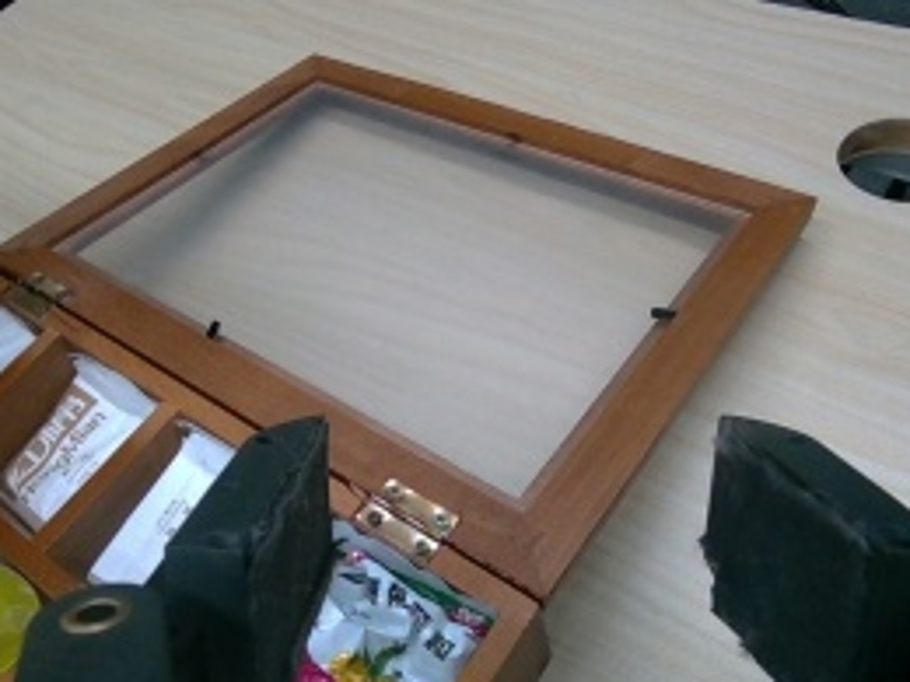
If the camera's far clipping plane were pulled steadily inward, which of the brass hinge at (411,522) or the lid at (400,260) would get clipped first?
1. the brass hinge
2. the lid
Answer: 2
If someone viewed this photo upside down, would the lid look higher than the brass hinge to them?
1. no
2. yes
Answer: 1
